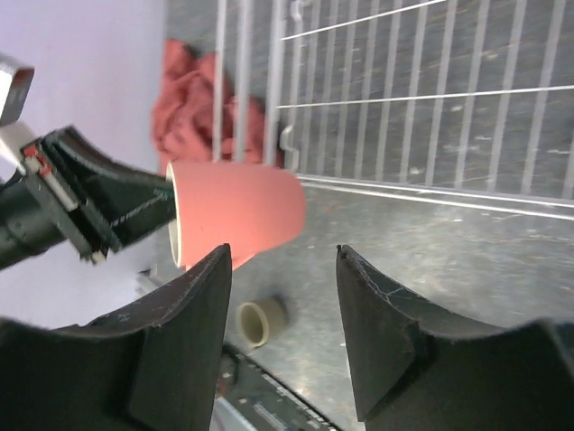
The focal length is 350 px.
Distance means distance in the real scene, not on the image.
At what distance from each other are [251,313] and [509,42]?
0.467 m

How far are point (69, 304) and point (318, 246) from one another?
650 mm

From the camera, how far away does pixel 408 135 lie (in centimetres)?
39.0

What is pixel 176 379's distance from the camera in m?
0.074

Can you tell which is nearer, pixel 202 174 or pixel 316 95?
pixel 202 174

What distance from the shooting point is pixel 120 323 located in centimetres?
7.1

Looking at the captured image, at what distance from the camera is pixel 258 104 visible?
21.28 inches

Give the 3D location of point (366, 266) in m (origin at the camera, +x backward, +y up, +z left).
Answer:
(-0.119, -0.017, -0.027)

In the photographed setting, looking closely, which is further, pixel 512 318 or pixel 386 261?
pixel 386 261

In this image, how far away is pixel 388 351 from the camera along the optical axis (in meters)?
0.075

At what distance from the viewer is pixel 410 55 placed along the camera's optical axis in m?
0.381

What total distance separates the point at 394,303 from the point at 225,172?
195 millimetres

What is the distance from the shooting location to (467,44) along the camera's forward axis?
342mm

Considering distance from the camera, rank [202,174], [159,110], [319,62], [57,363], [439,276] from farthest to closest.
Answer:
[159,110]
[319,62]
[439,276]
[202,174]
[57,363]

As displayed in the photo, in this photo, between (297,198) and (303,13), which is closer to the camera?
(297,198)

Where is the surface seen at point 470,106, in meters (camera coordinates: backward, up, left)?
(-0.346, 0.108, -0.181)

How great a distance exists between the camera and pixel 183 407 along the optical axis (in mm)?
80

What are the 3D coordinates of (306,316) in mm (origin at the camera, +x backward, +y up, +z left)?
(-518, -149, -29)

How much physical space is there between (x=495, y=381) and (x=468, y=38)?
386 mm

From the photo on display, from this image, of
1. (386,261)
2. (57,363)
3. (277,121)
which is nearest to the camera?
(57,363)

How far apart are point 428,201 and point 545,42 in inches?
6.74

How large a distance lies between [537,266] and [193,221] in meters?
0.307

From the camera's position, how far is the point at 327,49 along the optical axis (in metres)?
0.452
